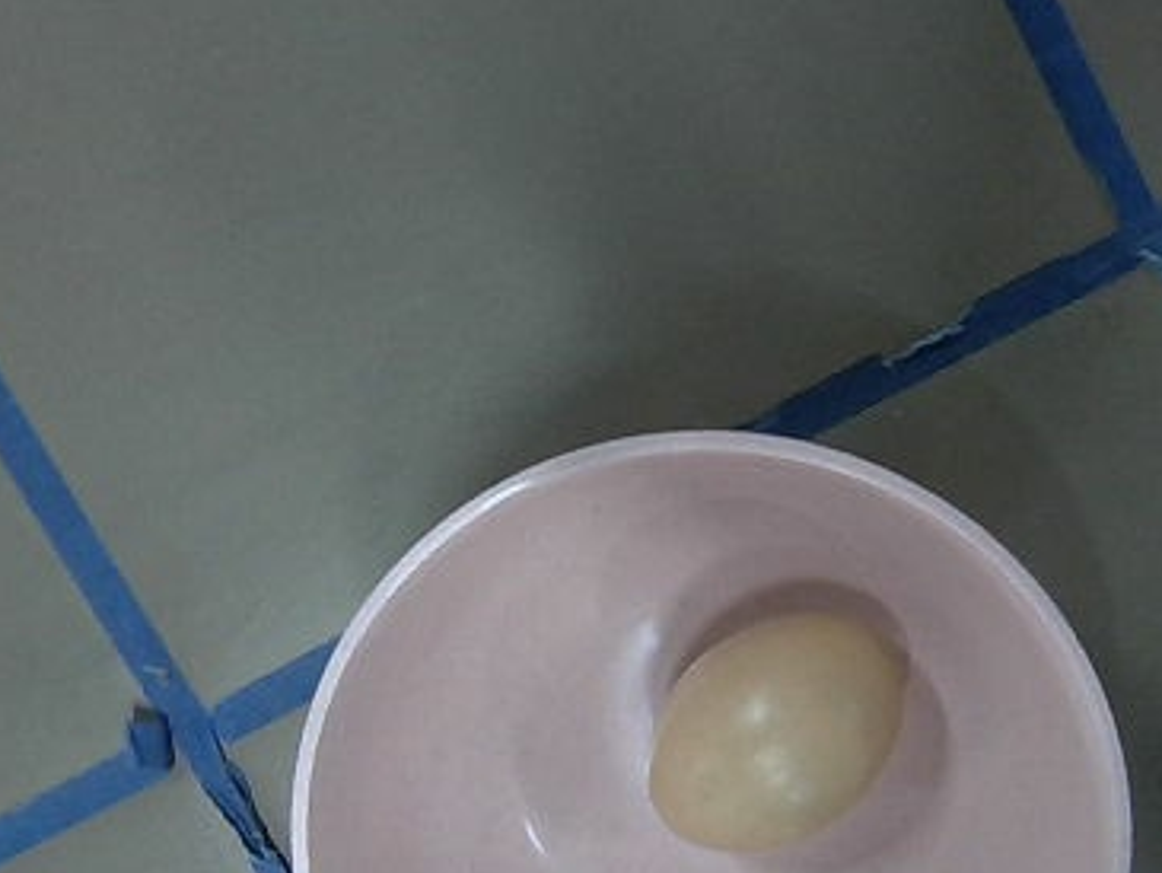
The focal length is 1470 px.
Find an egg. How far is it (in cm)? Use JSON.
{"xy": [781, 718], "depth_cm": 28.9}
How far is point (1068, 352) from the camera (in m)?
0.31
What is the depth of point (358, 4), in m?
0.30
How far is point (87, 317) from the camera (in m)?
0.31
